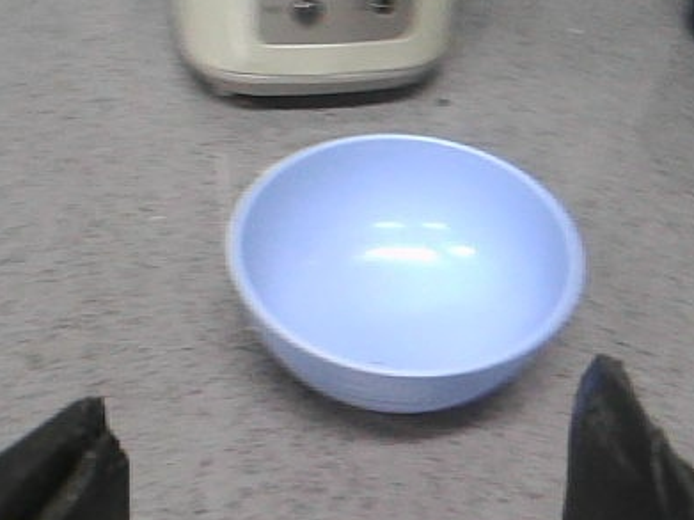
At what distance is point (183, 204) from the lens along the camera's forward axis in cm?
42.6

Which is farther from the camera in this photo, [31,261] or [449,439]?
[31,261]

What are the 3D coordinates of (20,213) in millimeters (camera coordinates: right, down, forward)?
(-153, -21, 415)

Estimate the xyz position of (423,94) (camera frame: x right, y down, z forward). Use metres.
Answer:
(0.044, -0.095, 0.506)

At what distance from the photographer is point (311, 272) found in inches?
14.76

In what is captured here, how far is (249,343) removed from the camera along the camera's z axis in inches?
14.42

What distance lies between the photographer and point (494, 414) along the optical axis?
34.6 centimetres

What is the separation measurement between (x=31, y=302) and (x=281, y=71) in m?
0.176

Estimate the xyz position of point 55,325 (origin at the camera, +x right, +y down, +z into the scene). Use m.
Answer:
(-0.121, 0.027, 0.368)

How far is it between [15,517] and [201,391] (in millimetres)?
269

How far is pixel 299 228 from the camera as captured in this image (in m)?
0.372

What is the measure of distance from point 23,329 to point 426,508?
0.592 ft

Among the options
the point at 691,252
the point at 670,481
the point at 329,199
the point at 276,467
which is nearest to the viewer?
the point at 670,481

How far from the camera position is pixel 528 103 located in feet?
1.653

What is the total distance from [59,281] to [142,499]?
11.8 cm

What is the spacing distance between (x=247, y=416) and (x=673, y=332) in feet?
0.618

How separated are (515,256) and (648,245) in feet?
0.307

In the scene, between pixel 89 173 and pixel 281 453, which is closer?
pixel 281 453

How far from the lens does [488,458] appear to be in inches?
13.03

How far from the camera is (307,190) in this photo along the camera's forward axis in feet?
1.222

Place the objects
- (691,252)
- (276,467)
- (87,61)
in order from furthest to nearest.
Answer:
(87,61)
(691,252)
(276,467)

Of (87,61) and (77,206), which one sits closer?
(77,206)

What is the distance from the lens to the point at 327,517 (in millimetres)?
310
